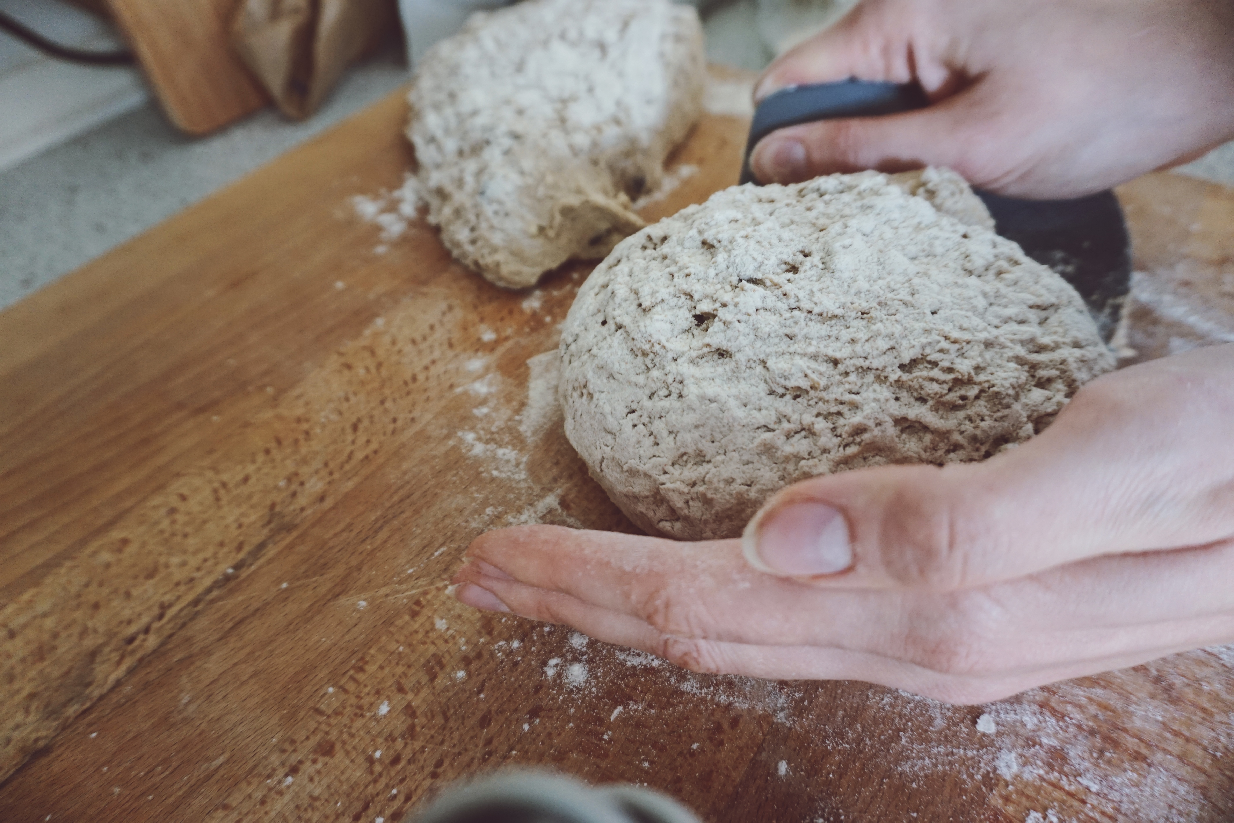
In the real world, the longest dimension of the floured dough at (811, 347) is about 13.8 centimeters.
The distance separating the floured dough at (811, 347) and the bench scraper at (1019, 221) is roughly 12.1 centimeters.
